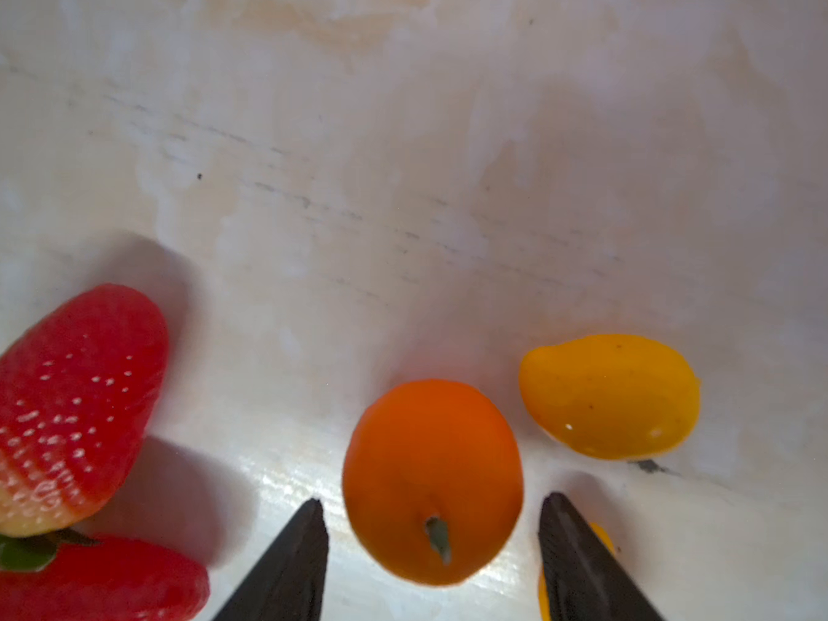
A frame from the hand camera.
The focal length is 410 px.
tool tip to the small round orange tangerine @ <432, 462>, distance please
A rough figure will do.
0.02 meters
